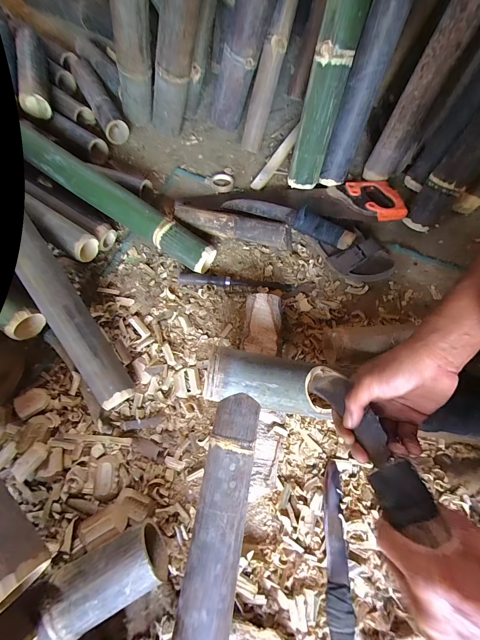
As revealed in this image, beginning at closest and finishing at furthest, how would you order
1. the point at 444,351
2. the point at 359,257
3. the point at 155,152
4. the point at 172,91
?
the point at 444,351 → the point at 359,257 → the point at 172,91 → the point at 155,152

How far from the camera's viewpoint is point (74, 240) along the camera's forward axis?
51.0 cm

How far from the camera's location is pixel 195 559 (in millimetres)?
321

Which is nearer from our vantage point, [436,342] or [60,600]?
[436,342]

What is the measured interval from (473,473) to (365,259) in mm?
404

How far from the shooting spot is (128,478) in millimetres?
442

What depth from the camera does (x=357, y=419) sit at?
0.316 meters

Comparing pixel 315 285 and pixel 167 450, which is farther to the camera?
pixel 315 285

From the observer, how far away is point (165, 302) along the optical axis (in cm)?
55.6

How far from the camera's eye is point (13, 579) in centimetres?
27.8

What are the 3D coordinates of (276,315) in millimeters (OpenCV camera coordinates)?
(65, -8, 488)

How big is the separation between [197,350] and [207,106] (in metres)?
0.658

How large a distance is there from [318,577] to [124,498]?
1.042 feet

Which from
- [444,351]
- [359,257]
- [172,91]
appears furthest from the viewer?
[172,91]

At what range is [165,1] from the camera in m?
0.486

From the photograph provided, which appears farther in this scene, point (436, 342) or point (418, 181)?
point (418, 181)

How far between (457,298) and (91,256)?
607mm

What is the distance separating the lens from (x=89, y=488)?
0.438m

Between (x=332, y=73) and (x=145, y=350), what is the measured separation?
1.985 ft

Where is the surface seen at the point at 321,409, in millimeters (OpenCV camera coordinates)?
(119, 131, 394)

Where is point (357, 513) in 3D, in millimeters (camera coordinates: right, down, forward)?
(186, 307, 427)

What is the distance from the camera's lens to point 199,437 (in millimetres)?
474

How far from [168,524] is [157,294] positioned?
40.6 centimetres
